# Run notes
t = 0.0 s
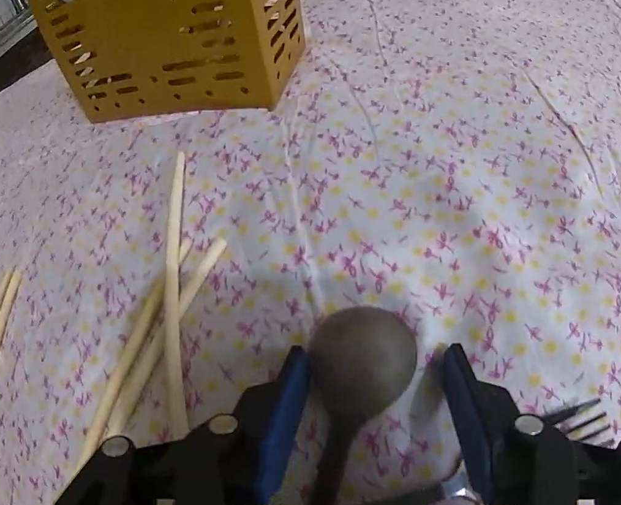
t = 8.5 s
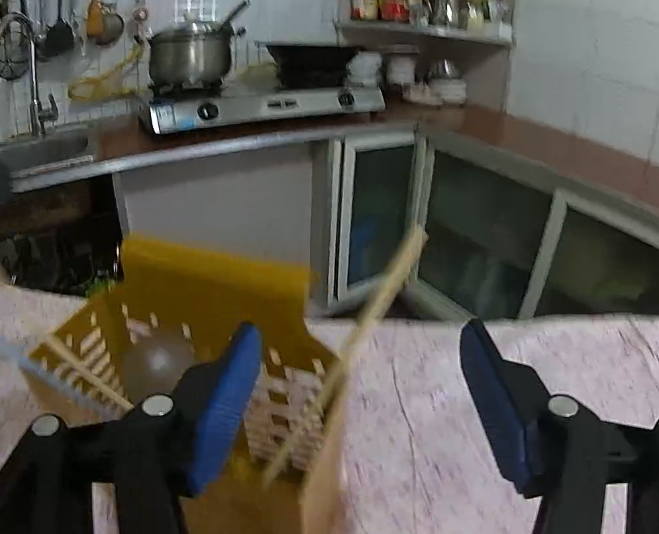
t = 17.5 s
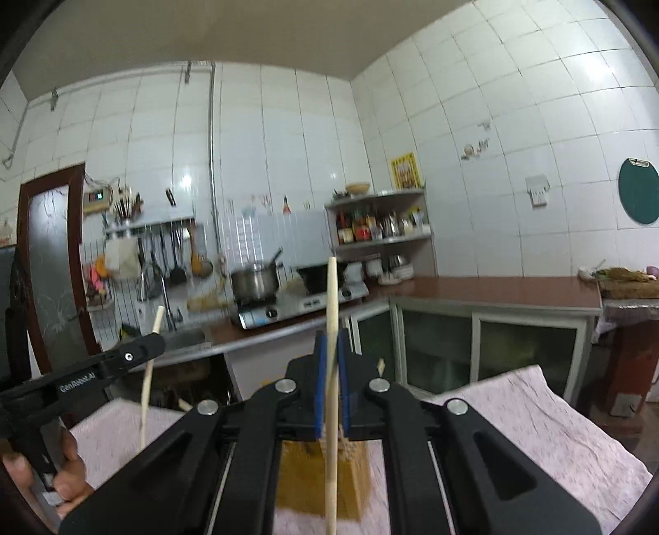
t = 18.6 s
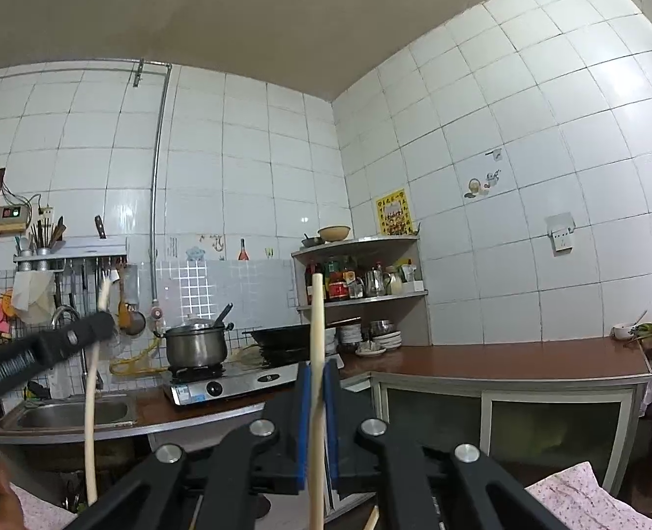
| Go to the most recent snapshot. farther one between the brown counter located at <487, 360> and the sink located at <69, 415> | brown counter |
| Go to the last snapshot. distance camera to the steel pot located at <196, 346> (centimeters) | 99.4 |
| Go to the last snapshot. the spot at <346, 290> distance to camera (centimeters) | 166.1 |
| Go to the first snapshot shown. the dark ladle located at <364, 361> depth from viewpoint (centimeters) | 11.2 |
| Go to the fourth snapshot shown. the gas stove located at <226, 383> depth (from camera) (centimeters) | 92.2 |
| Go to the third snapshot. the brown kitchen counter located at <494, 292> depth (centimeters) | 101.9 |
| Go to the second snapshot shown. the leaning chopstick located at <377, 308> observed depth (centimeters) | 17.6 |
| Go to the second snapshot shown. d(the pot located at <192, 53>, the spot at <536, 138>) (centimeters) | 109.0 |
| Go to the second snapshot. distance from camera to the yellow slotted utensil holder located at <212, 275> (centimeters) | 18.6 |
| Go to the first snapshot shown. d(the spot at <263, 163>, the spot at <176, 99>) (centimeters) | 8.4 |
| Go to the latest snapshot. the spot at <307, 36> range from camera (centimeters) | 155.6 |
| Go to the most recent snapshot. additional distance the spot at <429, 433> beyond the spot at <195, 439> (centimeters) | 24.2 |
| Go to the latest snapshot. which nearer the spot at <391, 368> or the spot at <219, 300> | spot at <391, 368> |
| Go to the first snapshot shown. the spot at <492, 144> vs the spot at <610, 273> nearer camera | spot at <610, 273> |
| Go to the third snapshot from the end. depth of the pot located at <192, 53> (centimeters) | 92.5 |
